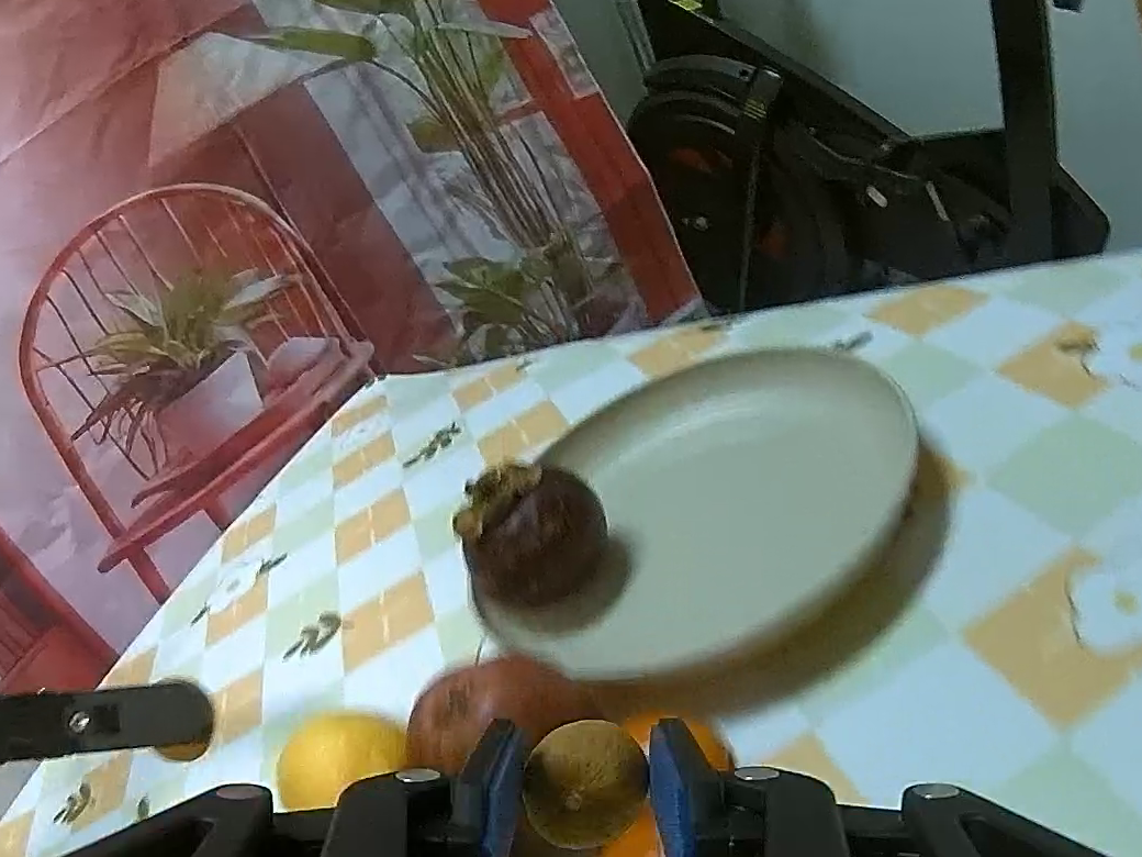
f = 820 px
Suppose the yellow lemon and the mangosteen swapped positions. From the camera's view, which side of the mangosteen would the yellow lemon sit on, right or left?
A. right B. left
Answer:
A
With x increasing rightward, is the step dx from the image centre to the yellow lemon positive?
A. no B. yes
Answer:
A
